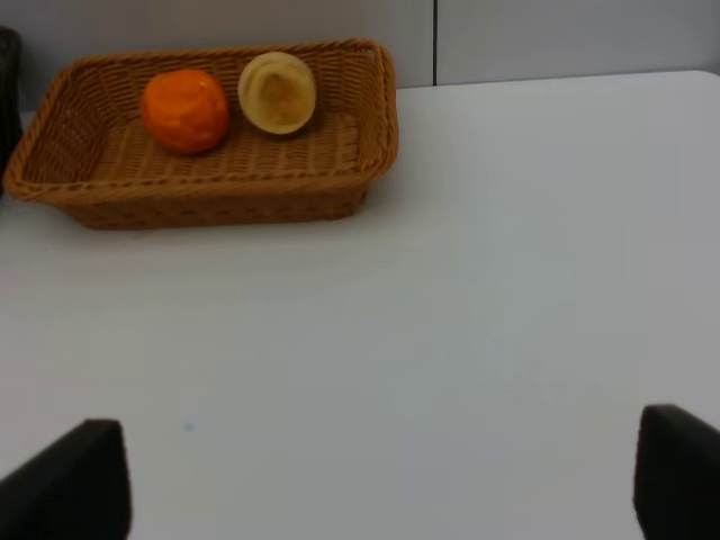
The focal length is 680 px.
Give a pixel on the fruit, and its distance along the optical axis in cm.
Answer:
(277, 92), 56.2 cm

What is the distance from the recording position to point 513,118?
2.036 feet

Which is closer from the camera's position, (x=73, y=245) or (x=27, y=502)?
(x=27, y=502)

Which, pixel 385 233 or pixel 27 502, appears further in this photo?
pixel 385 233

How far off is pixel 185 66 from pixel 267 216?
0.173 m

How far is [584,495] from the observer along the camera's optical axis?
0.366 meters

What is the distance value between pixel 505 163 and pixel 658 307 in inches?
7.23

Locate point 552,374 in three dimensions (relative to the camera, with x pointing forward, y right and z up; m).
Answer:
(0.422, 0.121, -0.062)

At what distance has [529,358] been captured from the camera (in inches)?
17.01

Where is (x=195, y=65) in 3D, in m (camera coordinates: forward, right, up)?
(0.597, -0.142, 0.183)

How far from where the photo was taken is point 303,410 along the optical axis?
0.417 metres

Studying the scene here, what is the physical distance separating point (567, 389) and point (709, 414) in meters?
0.079

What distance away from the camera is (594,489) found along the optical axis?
1.208 ft

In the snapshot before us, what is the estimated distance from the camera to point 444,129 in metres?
0.615

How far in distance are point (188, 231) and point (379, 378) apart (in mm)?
212

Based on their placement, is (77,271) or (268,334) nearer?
(268,334)

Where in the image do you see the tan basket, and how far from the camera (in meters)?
(203, 208), 0.511 meters

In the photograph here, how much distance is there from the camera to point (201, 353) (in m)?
0.454

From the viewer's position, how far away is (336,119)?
2.023 ft
